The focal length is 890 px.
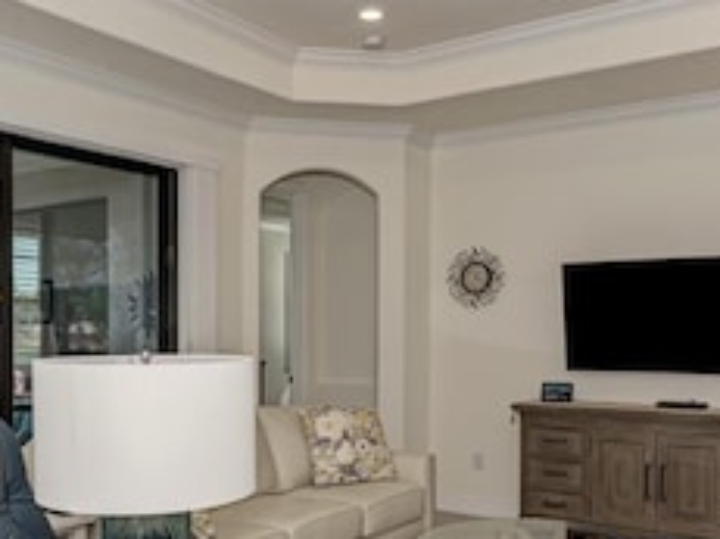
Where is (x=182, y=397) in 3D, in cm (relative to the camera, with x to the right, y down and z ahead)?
(-33, 24, 160)

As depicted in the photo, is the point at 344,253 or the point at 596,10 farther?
the point at 344,253

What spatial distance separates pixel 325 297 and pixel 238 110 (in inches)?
82.7

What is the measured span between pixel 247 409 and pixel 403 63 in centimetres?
399

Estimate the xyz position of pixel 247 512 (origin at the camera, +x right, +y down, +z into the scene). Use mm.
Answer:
(-516, 1105, 3949)

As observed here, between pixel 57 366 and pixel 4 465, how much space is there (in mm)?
1054

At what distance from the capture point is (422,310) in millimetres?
6303

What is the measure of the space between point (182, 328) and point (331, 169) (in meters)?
1.50

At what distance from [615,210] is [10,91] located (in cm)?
364

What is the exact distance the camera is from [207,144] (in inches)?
219

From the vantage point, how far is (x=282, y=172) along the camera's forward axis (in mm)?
5953

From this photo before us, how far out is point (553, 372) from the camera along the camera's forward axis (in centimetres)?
590

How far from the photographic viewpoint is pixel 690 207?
18.1ft

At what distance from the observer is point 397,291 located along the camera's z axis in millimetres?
6085

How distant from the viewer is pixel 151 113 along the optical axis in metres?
5.15

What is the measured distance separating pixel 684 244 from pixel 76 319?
3.66 m

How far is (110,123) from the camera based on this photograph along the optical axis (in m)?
4.88

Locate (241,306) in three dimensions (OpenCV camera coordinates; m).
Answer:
(-0.79, 0.25, 5.78)

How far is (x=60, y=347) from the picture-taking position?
16.2ft
